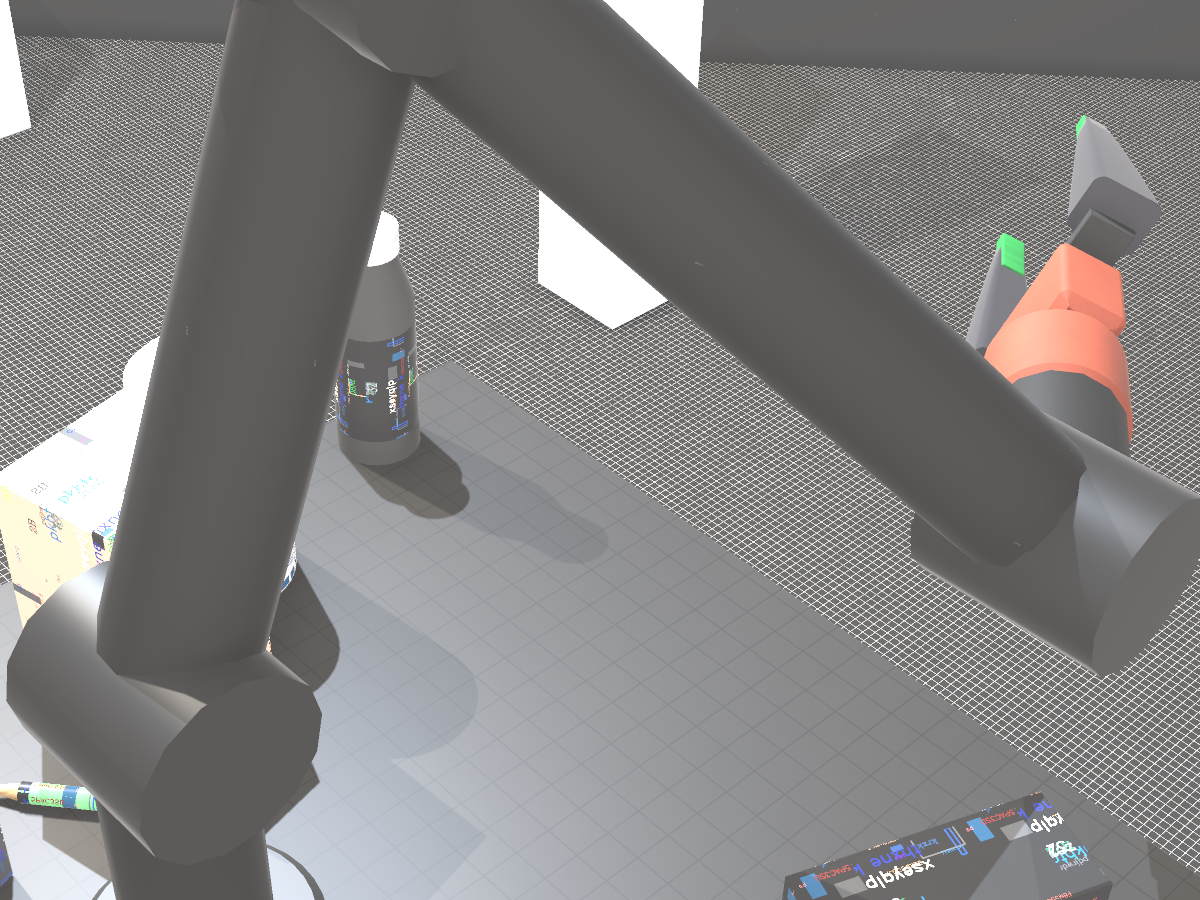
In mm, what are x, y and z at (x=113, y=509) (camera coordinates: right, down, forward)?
(-187, 23, 721)

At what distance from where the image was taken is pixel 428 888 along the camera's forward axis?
2.452ft

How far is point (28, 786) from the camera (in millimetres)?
771

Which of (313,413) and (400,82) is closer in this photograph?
(400,82)

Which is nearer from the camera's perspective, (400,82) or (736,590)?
(400,82)

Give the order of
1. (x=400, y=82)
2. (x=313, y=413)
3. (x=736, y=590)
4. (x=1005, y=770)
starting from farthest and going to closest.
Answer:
(x=736, y=590) > (x=1005, y=770) > (x=313, y=413) > (x=400, y=82)

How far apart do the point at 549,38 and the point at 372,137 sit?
0.056m

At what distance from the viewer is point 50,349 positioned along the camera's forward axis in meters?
2.579

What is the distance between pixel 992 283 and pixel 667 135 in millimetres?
378

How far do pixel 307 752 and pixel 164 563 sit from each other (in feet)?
0.296

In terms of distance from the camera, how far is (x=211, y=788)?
1.937 feet

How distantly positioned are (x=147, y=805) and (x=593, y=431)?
6.258ft

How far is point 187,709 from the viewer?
570 millimetres

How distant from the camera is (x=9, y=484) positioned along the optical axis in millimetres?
731

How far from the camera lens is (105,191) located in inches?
114.47

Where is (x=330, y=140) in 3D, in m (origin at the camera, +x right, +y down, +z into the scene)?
(-0.074, -0.085, 0.517)

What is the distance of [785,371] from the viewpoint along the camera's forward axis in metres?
0.586

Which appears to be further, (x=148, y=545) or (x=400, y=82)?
(x=148, y=545)

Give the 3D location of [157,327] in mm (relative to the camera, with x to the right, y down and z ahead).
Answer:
(-619, -171, 2627)

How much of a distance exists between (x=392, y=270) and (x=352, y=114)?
381 mm

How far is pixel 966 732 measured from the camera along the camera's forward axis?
0.821 metres

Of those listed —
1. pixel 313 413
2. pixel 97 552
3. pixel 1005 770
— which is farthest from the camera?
pixel 1005 770

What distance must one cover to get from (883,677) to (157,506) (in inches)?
15.54
